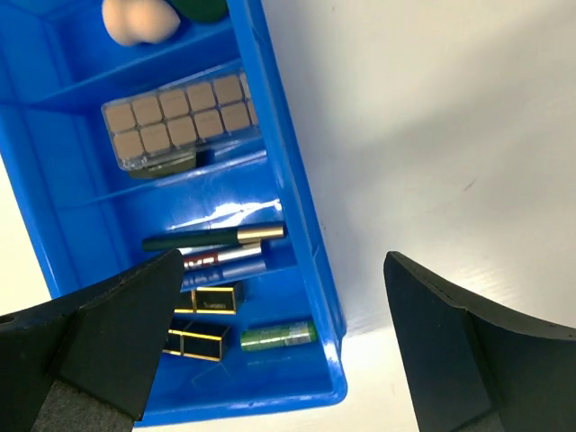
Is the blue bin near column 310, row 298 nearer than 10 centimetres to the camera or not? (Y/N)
N

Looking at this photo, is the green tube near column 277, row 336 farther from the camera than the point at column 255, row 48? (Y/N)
Y

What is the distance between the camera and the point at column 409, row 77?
That's 27.1 centimetres.

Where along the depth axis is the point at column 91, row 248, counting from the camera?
Around 29.3 centimetres.

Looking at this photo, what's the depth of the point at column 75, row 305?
Close to 8.6 centimetres.

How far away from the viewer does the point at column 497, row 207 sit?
It's about 27.4 centimetres away.

